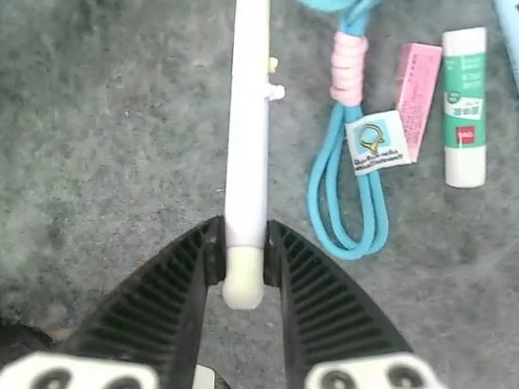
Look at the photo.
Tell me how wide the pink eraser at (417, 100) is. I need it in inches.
Close to 0.7 inches.
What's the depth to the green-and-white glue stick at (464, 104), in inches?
About 8.4 inches.
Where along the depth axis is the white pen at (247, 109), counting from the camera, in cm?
Estimated at 13.9 centimetres.
